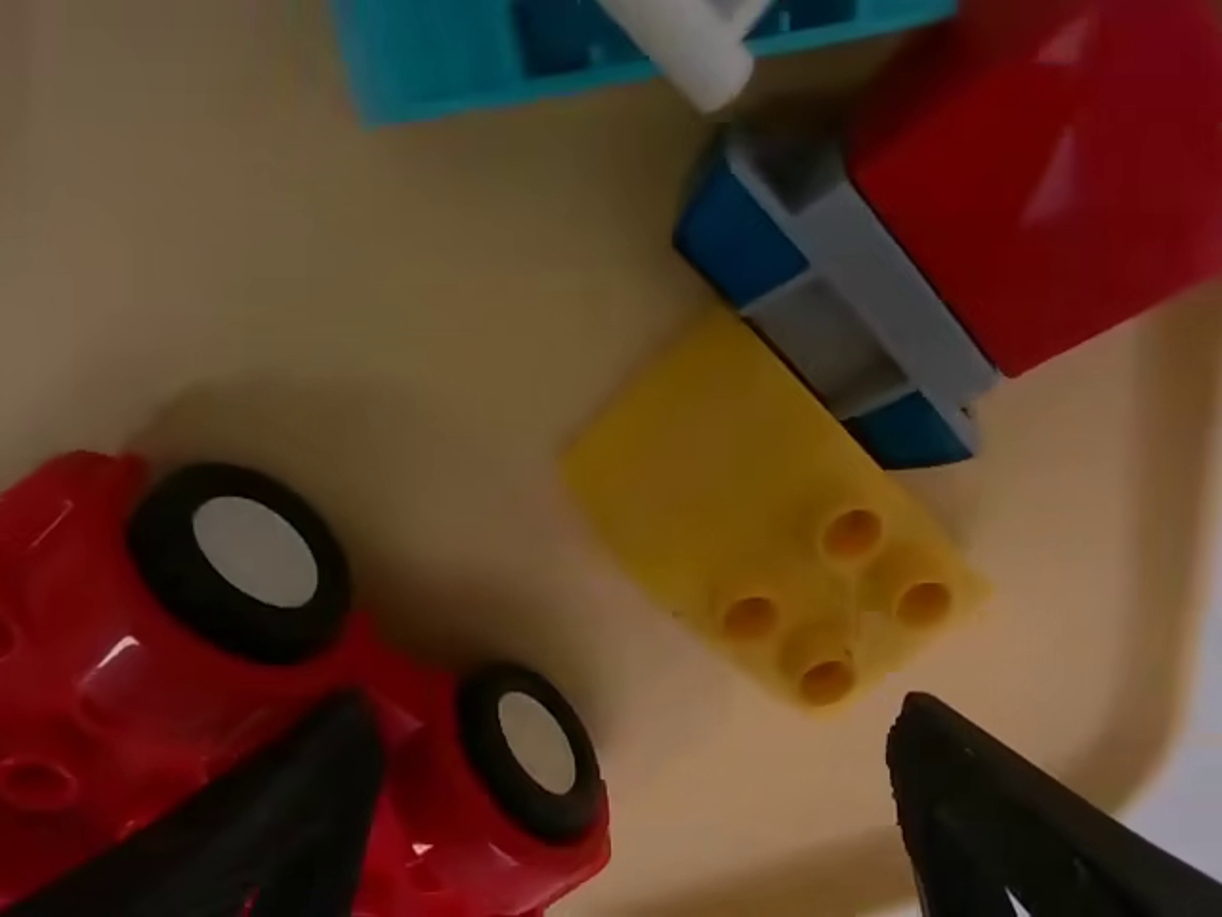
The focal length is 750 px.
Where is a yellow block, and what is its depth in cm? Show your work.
Pixel: (736, 505)
Edge pixels: (624, 387), (898, 665)
Size in pixels = sqrt((898 - 624)^2 + (665 - 387)^2) = 390 px
True size: about 5.2 cm
Distance from the camera = focal length * true size / size in pixels = 750 * 5.2 / 390 = 10.0 cm
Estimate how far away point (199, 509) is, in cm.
8.3
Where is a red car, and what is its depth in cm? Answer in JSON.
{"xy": [115, 734], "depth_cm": 7.6}
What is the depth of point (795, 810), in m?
0.145
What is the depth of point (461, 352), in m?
0.096
